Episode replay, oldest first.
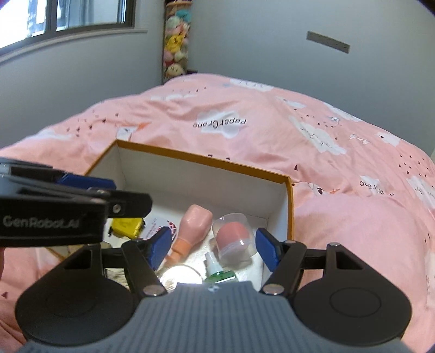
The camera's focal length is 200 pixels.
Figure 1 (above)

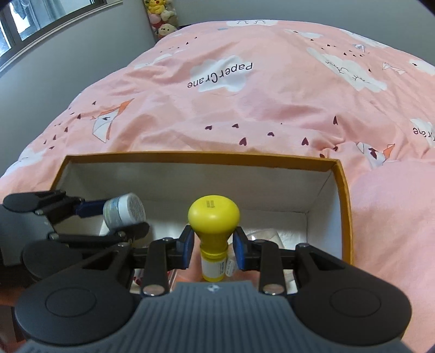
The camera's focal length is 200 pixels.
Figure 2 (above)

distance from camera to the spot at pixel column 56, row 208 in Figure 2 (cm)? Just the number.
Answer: 14.9
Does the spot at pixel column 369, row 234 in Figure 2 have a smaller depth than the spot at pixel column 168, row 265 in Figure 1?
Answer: yes
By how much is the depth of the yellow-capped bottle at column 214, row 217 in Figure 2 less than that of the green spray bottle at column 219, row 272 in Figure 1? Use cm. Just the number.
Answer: 14.4
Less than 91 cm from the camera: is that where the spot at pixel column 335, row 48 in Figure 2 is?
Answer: yes
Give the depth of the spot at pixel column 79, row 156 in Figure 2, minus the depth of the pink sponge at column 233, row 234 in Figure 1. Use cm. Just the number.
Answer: -8.5
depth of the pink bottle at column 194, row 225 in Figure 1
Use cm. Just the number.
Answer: 30.4
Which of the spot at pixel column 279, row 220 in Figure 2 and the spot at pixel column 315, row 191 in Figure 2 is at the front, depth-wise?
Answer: spot at pixel column 315, row 191 in Figure 2
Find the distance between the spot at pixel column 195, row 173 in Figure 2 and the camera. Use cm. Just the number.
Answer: 19.1
